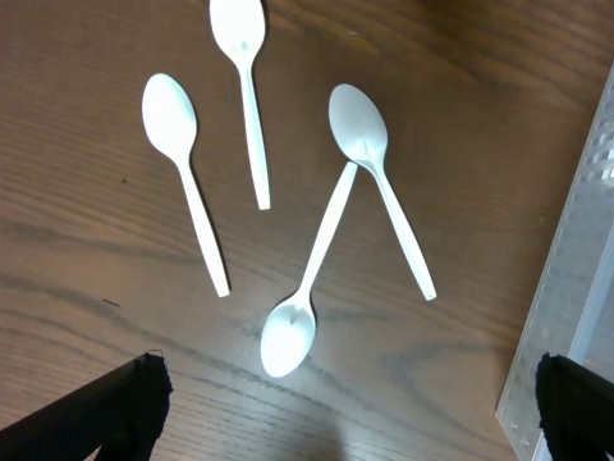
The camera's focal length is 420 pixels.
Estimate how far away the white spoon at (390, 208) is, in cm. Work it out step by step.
Actual size ≈ 16.8 cm
Edges: (341, 84), (426, 298)
Apparent size = √((426 - 341)² + (298 - 84)²) = 230 px
Distance from the camera = focal length · actual size / apparent size = 420 · 16.8 / 230 = 30.7 cm
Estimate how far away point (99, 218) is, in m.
0.304
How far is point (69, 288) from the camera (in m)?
0.306
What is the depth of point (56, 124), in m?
0.301
